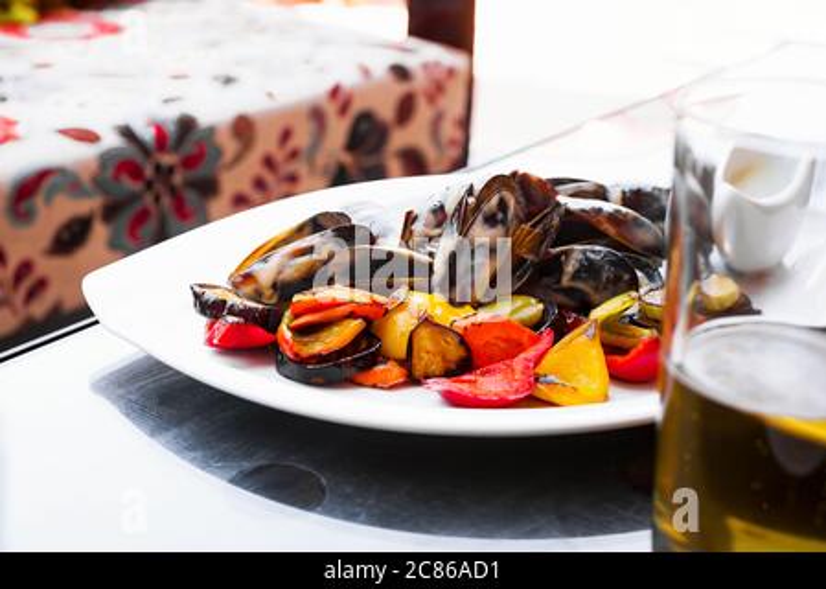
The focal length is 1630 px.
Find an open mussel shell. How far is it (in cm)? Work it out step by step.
Location: (297, 264)
Edge pixels: (240, 293), (367, 229)
Apparent size = √((367 - 240)² + (293 - 229)²) = 142 px
Real size ≈ 6.1 cm
Distance = focal length × real size / apparent size = 1630 × 6.1 / 142 = 70.0 cm
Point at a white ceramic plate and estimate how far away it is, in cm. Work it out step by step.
Location: (254, 376)
Edge pixels: (89, 277), (652, 420)
Apparent size = √((652 - 89)² + (420 - 277)²) = 581 px
Real size ≈ 24.5 cm
Distance = focal length × real size / apparent size = 1630 × 24.5 / 581 = 68.7 cm
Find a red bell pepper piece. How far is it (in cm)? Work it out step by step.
Location: (495, 380)
Edge pixels: (446, 400), (552, 343)
Apparent size = √((552 - 446)² + (400 - 343)²) = 120 px
Real size ≈ 4.8 cm
Distance = focal length × real size / apparent size = 1630 × 4.8 / 120 = 65.2 cm
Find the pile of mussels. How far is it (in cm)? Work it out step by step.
Location: (435, 238)
Edge pixels: (192, 289), (663, 223)
Apparent size = √((663 - 192)² + (289 - 223)²) = 476 px
Real size ≈ 20.7 cm
Distance = focal length × real size / apparent size = 1630 × 20.7 / 476 = 70.9 cm
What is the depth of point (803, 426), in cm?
52.9
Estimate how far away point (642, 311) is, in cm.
68.2
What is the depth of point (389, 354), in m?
0.671
